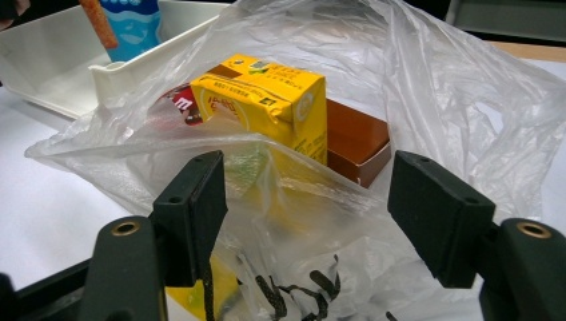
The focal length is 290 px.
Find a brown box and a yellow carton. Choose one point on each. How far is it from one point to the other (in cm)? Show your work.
Brown box: at (358, 134), depth ~ 19.4 cm
Yellow carton: at (270, 92), depth ~ 13.9 cm
Gap across the image ~ 5.9 cm
Depth gap = 19.4 - 13.9 = 5.5 cm
Straight-line distance = sqrt(gap across the image**2 + depth gap**2) = sqrt(5.9**2 + 5.5**2) = 8.1 cm
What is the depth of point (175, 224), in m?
0.068
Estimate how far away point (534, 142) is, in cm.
14.6
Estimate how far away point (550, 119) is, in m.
0.149
